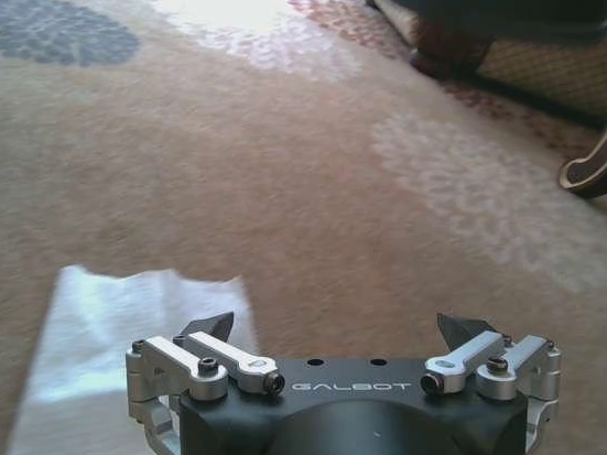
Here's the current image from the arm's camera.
greater camera distance (the paper at pixel (88, 363), pixel (257, 256)): Pixel (257, 256)
camera-to-pixel (95, 439) distance: 25.6 cm
closer to camera (pixel (44, 323) vs pixel (556, 72)): Pixel (44, 323)
pixel (133, 315) observed depth: 32.8 cm
point-to-point distance pixel (133, 315)–the paper at pixel (88, 363): 4.6 cm
pixel (108, 331) depth estimate: 31.4 cm
pixel (257, 256) to pixel (556, 72) dist: 126.9 cm
pixel (11, 350) / pixel (44, 323) distance: 2.6 cm
